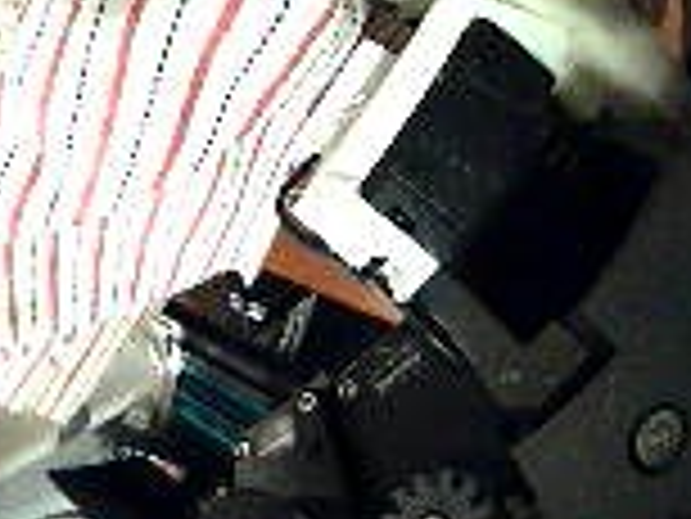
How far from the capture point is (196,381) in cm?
38.6

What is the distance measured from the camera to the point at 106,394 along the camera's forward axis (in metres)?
0.296

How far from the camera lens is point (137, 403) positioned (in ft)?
1.267

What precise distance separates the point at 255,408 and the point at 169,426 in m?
0.147

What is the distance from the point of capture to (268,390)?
0.371m

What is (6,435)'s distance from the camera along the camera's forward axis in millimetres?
187

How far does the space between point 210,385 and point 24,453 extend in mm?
219

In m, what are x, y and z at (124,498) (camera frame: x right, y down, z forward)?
(-0.235, 0.317, 0.322)

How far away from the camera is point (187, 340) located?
376mm

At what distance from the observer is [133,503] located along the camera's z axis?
12.87 inches

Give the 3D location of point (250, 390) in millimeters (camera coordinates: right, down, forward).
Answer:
(-97, 150, 371)

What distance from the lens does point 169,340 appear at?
375 millimetres

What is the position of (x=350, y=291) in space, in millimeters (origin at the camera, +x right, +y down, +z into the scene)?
(4, 24, 275)

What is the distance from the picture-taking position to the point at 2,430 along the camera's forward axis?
0.185 metres
